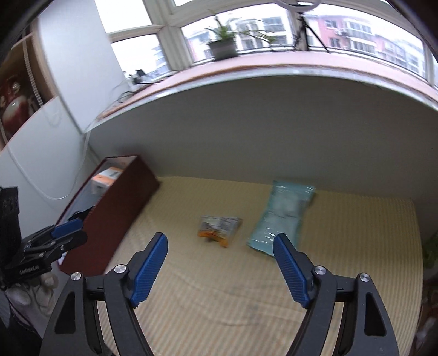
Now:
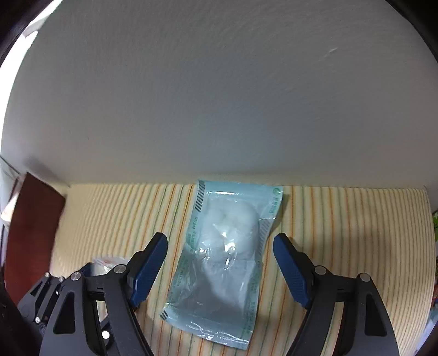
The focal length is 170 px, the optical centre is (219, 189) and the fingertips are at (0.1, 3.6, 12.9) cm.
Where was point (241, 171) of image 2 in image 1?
[295, 177]
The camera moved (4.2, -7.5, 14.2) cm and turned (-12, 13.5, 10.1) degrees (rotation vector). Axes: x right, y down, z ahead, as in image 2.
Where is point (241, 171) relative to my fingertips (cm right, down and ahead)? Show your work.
In image 1: (295, 177)
Lens distortion: small
Without the rotation = (295, 177) rotated by (12, -13.5, -10.1) degrees = (247, 133)
Disparity in y = 133 - 171 = -38 px
Pixels from centre = 133 - 189 = -56 px
Depth = (focal length * move down - pixels from centre * move ahead) / disparity = (170 * (-7.5) - (-56) * 14.2) / (-38) = (-1275 - (-795.2)) / (-38) = -479.8 / (-38) = 12.6 cm
Right of the camera = (x - centre x) * depth / focal length = (241 - 219) * 12.6 / 170 = 1.6 cm
Down from the camera = (y - centre y) * depth / focal length = (171 - 189) * 12.6 / 170 = -1.3 cm
From the fingertips = (right, down, depth) - fingertips = (1.6, -1.3, 12.6) - (0.1, 3.6, 12.9) = (1.5, -4.9, -0.3) cm
Between the fingers? no
